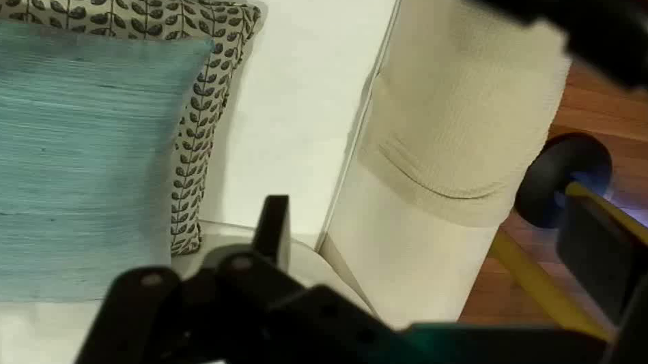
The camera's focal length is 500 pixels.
**Tell me the distance from the viewpoint to the spot at (33, 150).
[a] 29.0 cm [b] 49.2 cm [c] 83.4 cm [d] 141.6 cm**
b

**How far is the spot at (266, 181) from the spot at (33, 150)?
[a] 42.5 cm [b] 27.6 cm**
a

**Farther one, the spot at (266, 181) or the spot at (134, 335)?
[a] the spot at (134, 335) [b] the spot at (266, 181)**
b

**which is deeper the spot at (452, 67) or the spot at (365, 319)
[a] the spot at (365, 319) [b] the spot at (452, 67)**
b

**Judging from the image, how far is the spot at (365, 319) from the spot at (16, 298)?
[a] 63.0 cm [b] 31.3 cm**
a

**Give me the depth of the spot at (16, 298).
[a] 31.9 cm [b] 59.2 cm**
b

